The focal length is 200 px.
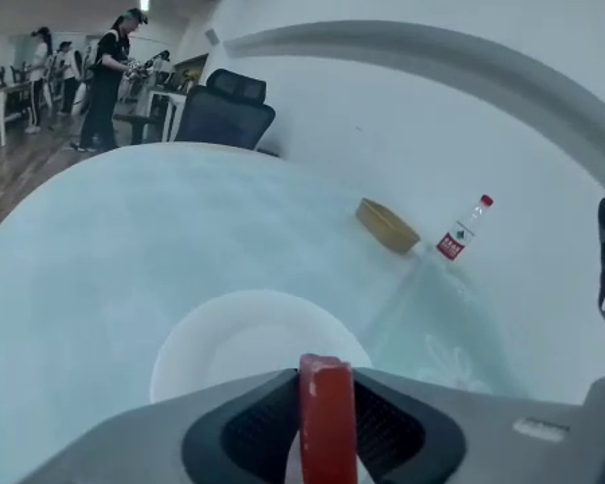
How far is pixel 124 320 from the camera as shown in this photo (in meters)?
0.113

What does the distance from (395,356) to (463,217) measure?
1.559ft

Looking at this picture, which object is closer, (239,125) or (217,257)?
(217,257)

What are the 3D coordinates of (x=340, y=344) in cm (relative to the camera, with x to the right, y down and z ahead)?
(3.4, 9.0, 16.1)

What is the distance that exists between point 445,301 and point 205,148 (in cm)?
68.1

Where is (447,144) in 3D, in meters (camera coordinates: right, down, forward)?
(0.549, -0.397, 0.666)

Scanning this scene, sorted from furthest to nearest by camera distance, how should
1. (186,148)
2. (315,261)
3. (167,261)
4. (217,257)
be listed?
(186,148), (315,261), (217,257), (167,261)

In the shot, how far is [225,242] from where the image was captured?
23.1cm

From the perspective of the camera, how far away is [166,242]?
0.630 ft

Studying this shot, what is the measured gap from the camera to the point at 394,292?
0.983 feet

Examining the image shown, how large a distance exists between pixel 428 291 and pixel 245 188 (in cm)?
41.0

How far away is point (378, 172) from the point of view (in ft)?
2.910

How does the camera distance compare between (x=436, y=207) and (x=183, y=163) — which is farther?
(x=436, y=207)

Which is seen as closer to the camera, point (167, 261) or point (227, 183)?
point (167, 261)

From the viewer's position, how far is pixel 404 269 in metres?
0.386

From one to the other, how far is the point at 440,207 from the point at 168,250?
2.795 ft

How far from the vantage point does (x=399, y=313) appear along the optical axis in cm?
25.8

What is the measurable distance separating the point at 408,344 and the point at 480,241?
630 millimetres

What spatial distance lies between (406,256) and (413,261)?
0.021 meters

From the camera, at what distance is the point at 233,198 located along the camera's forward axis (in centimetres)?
32.9

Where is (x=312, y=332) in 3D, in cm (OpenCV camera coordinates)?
(0.9, 7.9, 16.5)

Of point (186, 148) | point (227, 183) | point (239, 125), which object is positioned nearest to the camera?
point (227, 183)

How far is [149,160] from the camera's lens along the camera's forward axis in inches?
12.92
